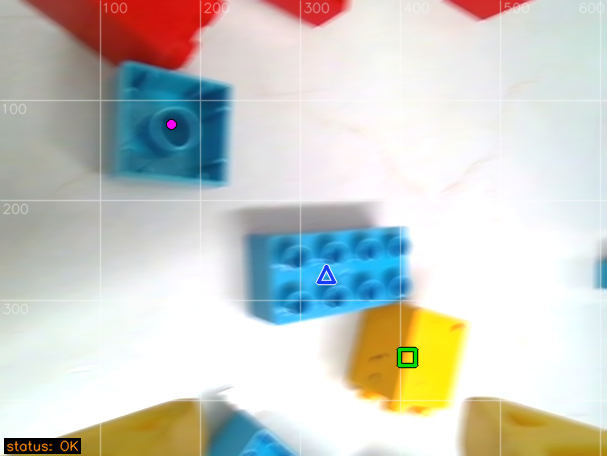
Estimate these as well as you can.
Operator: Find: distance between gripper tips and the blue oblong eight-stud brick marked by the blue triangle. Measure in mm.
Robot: 83 millimetres
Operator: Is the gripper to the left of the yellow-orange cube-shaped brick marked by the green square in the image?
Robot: Yep
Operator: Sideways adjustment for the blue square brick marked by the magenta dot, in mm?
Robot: 49 millimetres left
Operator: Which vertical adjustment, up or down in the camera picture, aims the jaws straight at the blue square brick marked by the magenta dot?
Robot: Up
